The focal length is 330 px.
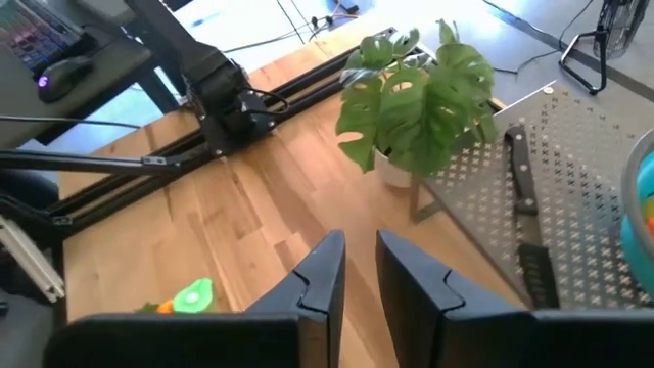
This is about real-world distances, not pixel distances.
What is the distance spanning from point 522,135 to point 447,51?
0.120m

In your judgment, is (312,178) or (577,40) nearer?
(312,178)

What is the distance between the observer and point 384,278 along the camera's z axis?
0.093 meters

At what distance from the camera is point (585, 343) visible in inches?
1.35

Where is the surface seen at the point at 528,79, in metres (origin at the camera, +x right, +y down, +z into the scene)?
(1.003, -0.538, 1.682)

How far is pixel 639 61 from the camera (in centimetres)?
159.2

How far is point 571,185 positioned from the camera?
31.4cm

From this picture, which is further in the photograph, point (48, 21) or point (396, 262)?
point (48, 21)

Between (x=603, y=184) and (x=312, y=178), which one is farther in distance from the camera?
(x=312, y=178)

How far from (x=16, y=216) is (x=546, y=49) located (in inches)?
87.22

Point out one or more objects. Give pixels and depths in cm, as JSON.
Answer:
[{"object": "knife", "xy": [528, 220], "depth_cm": 30.4}]

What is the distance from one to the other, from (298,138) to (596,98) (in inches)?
63.59

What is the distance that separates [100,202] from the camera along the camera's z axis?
57.6cm

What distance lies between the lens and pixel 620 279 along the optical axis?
26.3cm

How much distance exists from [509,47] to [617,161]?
1826mm

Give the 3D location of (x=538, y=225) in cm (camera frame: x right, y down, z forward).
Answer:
(18.6, 3.8, 29.8)

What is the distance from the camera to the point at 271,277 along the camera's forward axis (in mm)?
465

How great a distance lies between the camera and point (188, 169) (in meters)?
0.593
